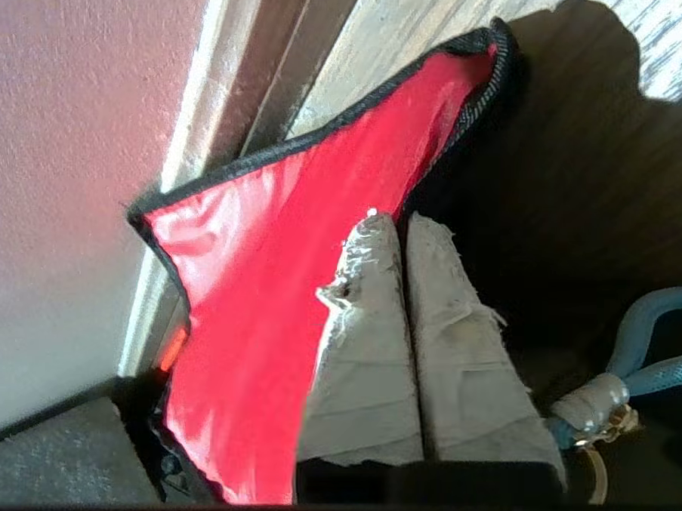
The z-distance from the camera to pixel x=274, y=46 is 27.5 centimetres.
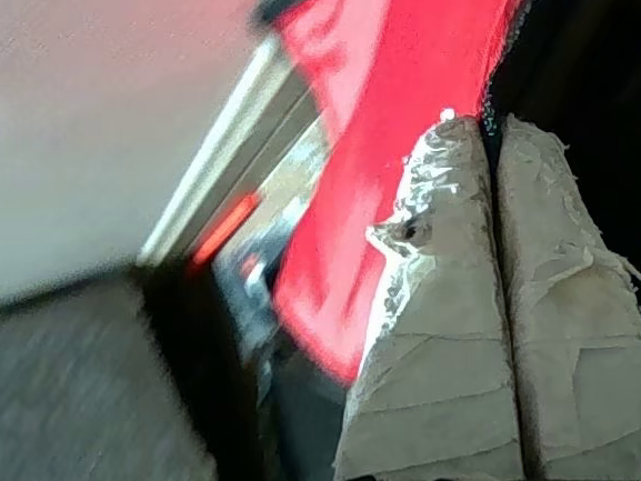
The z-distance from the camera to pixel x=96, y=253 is 71.9 centimetres.
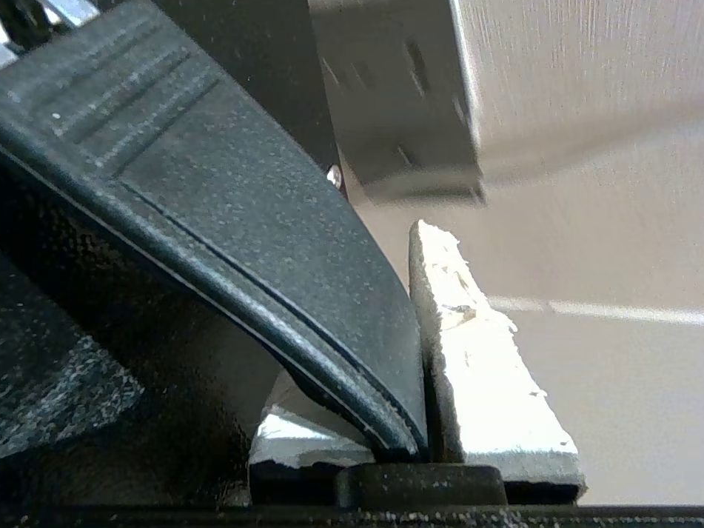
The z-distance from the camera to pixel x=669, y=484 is 43.4 centimetres.
